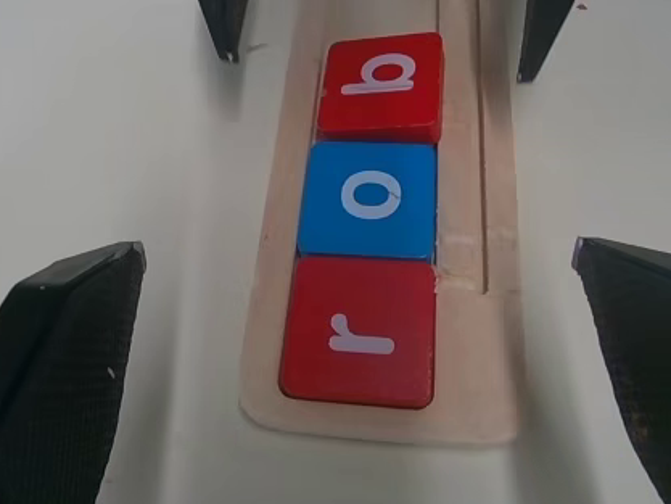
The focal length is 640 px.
Check whether the distance from the camera to the tray located at <488, 345> is below 200 millimeters. (Y/N) Y
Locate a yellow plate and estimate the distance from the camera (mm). Can't see any yellow plate
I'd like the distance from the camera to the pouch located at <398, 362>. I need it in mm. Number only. No pouch visible
